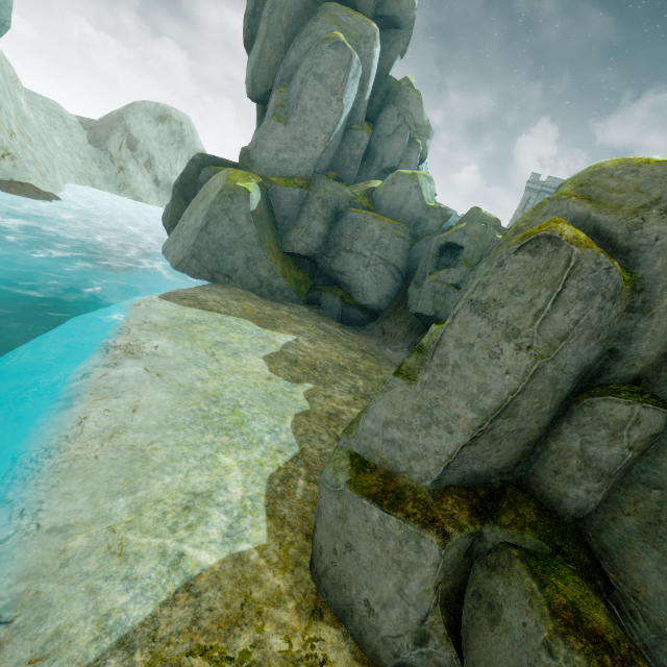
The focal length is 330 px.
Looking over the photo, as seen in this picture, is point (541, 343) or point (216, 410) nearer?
point (541, 343)

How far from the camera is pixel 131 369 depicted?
746 cm

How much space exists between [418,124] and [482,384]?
1012 inches

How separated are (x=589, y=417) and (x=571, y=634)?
1.81m

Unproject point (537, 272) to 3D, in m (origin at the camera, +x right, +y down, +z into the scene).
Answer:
(1.98, -0.59, 3.24)

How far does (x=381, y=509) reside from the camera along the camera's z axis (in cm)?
359

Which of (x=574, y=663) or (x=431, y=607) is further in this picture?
(x=431, y=607)

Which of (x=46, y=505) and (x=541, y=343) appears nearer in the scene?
(x=541, y=343)

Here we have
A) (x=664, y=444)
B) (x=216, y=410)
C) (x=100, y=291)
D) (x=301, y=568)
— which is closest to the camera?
(x=664, y=444)

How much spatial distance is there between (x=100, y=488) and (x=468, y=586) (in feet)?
15.5

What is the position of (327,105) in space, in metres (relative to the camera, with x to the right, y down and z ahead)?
(-0.32, -12.79, 18.73)

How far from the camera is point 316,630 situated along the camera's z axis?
359 cm

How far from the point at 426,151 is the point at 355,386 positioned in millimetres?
21587

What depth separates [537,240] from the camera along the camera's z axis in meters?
3.23

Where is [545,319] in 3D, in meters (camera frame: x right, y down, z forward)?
(1.99, -0.13, 3.12)

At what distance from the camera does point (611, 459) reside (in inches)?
126

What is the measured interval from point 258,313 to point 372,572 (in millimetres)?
11983

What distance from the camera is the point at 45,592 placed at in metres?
3.40

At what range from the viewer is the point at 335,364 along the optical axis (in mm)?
12016

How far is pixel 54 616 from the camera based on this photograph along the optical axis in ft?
10.5

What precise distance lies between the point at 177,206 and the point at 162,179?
27775mm

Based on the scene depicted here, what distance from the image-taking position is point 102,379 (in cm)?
691

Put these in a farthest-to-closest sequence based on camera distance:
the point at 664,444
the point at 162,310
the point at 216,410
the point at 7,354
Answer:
the point at 162,310 → the point at 7,354 → the point at 216,410 → the point at 664,444
